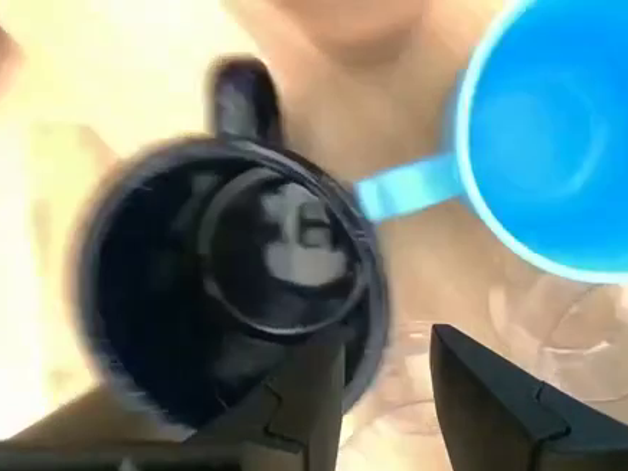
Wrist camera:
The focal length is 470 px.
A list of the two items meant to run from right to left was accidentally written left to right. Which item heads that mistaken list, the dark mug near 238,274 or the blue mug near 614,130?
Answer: the dark mug
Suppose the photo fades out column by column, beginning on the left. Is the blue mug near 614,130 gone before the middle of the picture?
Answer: no
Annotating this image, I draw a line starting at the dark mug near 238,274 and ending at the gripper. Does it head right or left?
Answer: right
